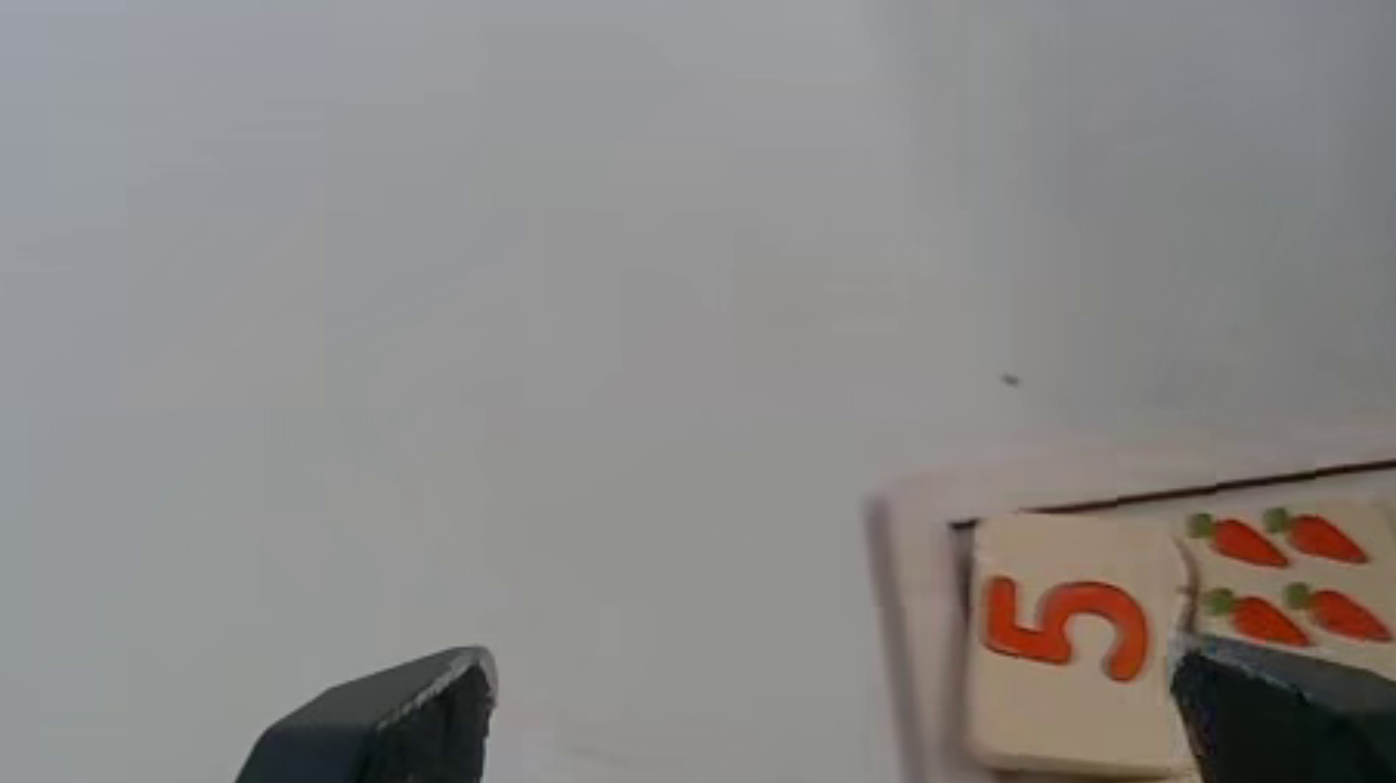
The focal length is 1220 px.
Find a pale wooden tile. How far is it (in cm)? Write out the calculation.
Pixel: (1081, 595)
Edge pixels: (970, 645), (1168, 645)
Apparent size = 1168 − 970 = 198 px
Physical size ≈ 2.6 cm
Depth = focal length × physical size / apparent size = 1220 × 2.6 / 198 = 16.0 cm
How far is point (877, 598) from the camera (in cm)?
17.0
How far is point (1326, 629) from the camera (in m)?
0.158
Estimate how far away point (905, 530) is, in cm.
17.4
